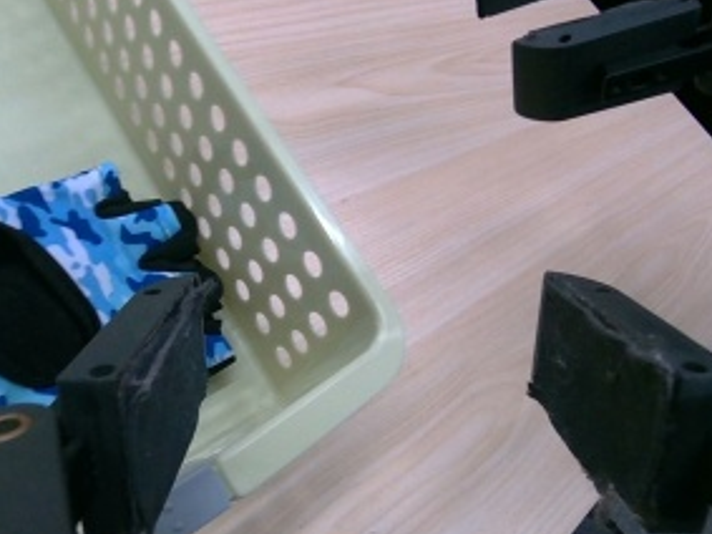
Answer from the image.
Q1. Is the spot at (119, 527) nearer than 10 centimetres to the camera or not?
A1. Yes.

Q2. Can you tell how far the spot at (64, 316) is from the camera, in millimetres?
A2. 172 millimetres.

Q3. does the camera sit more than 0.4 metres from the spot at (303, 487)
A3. No.

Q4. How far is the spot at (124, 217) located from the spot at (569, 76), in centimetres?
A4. 15 centimetres.

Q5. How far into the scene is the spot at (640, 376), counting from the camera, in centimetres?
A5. 7 centimetres.

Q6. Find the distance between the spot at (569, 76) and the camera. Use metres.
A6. 0.14 metres.

